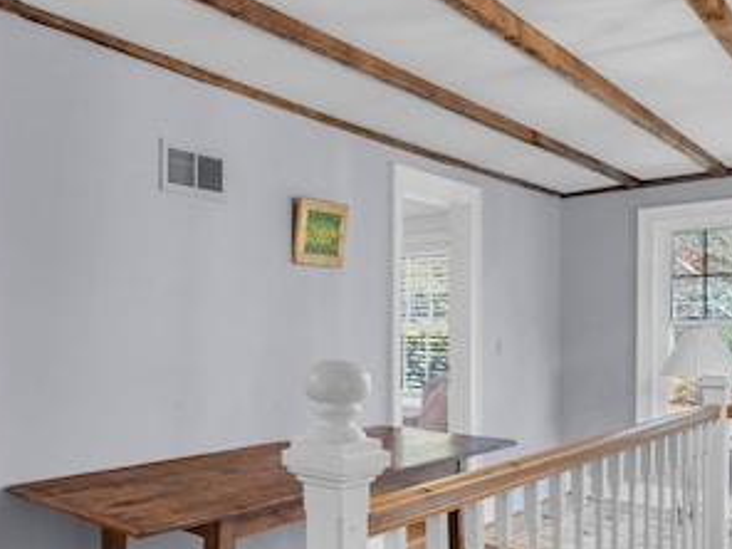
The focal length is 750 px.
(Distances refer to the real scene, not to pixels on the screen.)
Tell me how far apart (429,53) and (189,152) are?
3.24 feet

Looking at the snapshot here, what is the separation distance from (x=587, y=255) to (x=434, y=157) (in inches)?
73.2

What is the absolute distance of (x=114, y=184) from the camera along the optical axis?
8.47 ft

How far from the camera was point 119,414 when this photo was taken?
8.36ft

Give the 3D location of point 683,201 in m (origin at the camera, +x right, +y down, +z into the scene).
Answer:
(2.06, -0.46, 5.42)

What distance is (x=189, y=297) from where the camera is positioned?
2857 mm

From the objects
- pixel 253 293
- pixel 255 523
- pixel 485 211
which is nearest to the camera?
pixel 255 523

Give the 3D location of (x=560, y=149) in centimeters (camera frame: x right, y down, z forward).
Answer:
(105, -69, 449)

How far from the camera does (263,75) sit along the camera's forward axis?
3.04m

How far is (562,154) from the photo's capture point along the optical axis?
458 centimetres

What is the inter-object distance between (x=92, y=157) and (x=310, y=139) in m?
1.26

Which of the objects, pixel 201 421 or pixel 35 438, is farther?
pixel 201 421

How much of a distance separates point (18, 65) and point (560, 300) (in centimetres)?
443

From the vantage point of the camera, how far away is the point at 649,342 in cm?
546

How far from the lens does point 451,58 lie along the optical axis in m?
3.04

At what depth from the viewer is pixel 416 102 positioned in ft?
11.5

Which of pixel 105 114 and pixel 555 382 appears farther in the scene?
pixel 555 382

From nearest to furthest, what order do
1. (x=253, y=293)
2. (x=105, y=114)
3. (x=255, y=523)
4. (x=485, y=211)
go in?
(x=255, y=523)
(x=105, y=114)
(x=253, y=293)
(x=485, y=211)

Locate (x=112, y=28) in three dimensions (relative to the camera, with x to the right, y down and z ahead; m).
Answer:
(-0.87, -0.83, 2.50)

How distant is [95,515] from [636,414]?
14.5 feet

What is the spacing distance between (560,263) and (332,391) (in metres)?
4.83

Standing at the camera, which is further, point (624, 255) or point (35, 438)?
point (624, 255)

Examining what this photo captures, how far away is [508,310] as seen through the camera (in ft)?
17.1
